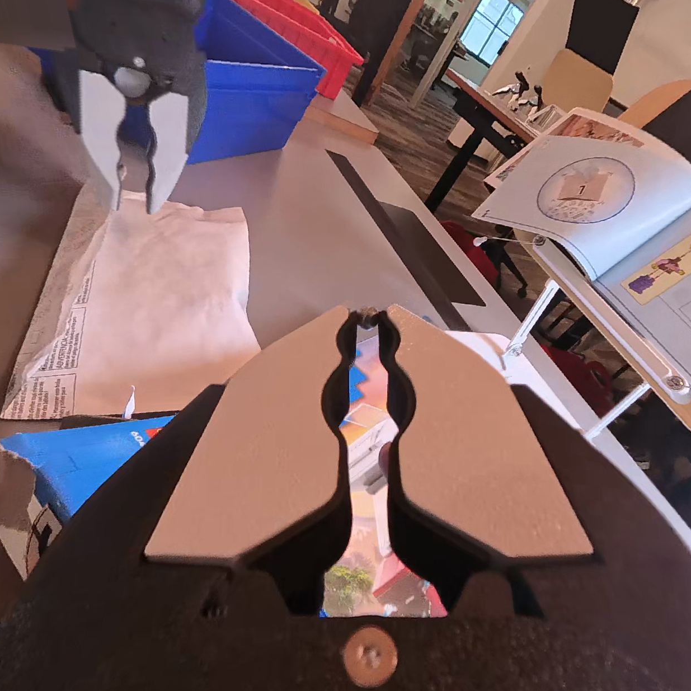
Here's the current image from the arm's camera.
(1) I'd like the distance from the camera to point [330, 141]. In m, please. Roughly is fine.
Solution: 0.88 m.
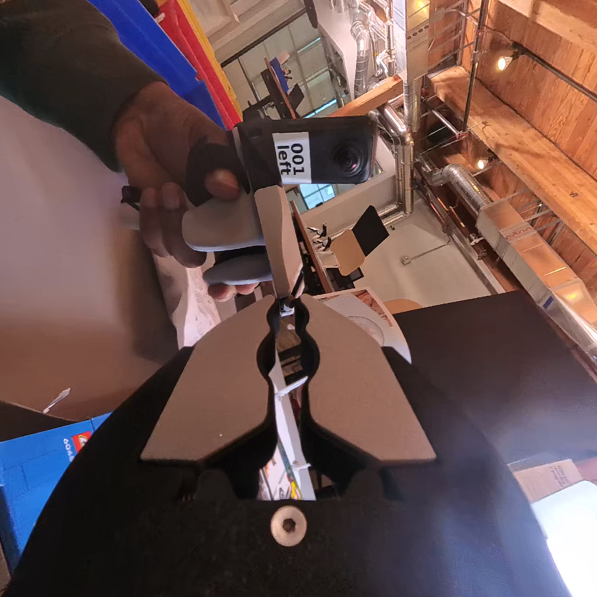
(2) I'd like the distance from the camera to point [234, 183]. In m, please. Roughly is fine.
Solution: 0.16 m.
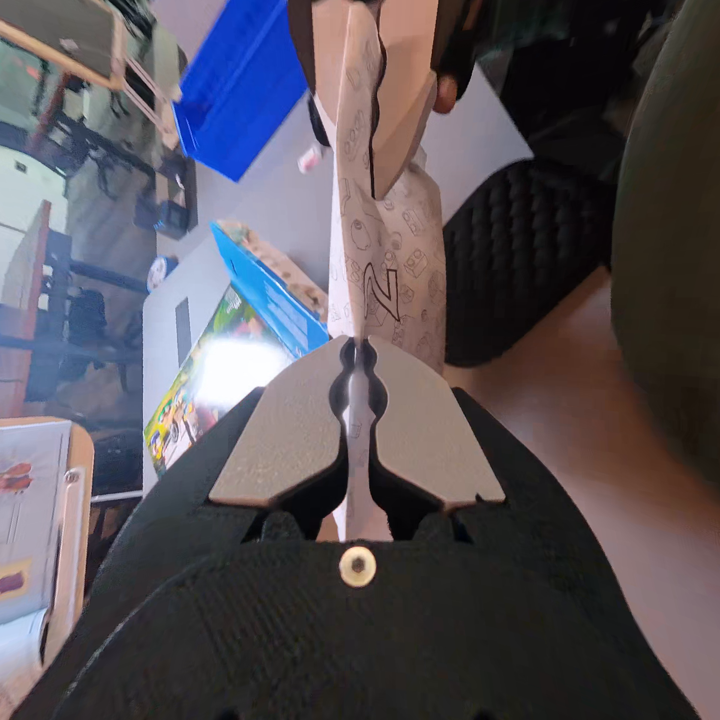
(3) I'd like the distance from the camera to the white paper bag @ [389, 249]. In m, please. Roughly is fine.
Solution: 0.16 m.
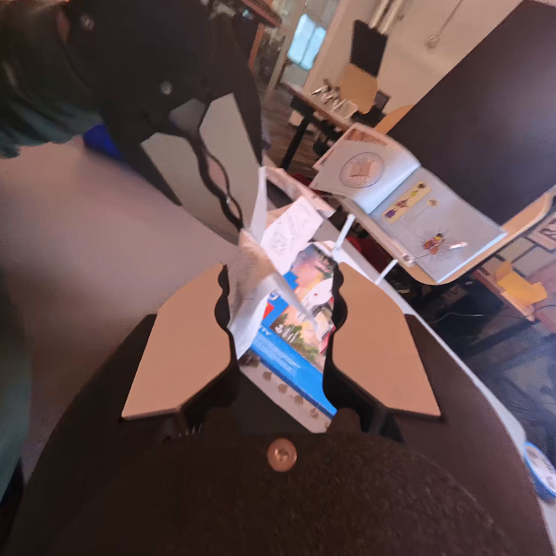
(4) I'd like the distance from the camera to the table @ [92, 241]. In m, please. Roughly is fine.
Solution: 0.38 m.
